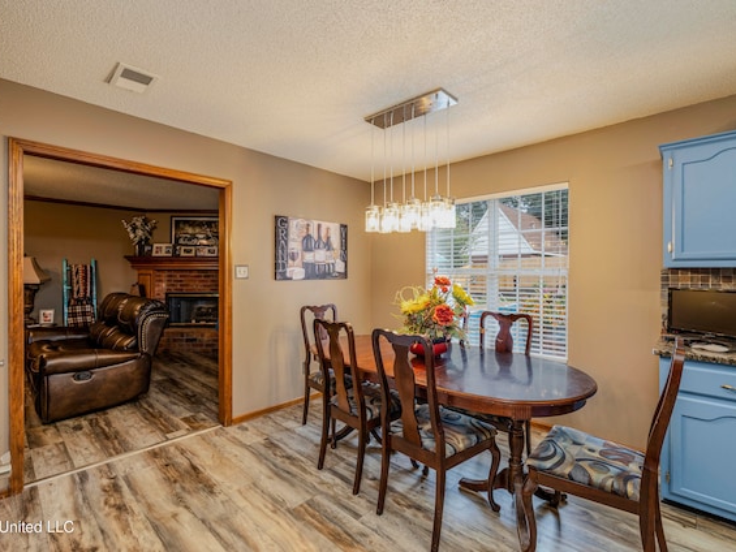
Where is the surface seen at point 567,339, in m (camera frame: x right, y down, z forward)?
(1.62, 0.51, 3.03)

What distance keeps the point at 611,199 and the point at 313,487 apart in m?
2.90

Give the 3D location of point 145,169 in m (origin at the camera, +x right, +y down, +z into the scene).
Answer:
(-1.65, -0.79, 2.86)

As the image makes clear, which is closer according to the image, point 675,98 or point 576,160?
point 675,98

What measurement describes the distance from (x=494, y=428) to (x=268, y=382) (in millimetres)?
2218

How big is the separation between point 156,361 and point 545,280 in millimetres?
5275

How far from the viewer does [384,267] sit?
4.42 meters

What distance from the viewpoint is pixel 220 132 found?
3.10 metres

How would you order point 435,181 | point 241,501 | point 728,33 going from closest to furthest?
point 728,33 → point 241,501 → point 435,181

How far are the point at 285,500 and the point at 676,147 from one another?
3.14 meters

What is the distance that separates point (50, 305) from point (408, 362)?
20.7 ft

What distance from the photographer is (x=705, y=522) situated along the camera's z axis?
1.98 metres

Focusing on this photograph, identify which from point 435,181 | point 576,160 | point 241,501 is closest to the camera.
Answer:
point 241,501

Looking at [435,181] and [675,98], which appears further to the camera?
[435,181]

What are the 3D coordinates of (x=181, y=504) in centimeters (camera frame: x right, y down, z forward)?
(-107, 131, 221)

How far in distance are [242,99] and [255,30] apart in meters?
0.76

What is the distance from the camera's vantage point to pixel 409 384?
6.23ft

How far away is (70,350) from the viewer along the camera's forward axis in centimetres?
361

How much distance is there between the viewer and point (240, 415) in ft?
11.1

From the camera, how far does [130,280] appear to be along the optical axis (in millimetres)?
6341

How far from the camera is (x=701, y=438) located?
1973 mm

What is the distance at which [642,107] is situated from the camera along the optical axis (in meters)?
2.50

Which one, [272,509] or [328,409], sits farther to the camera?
[328,409]
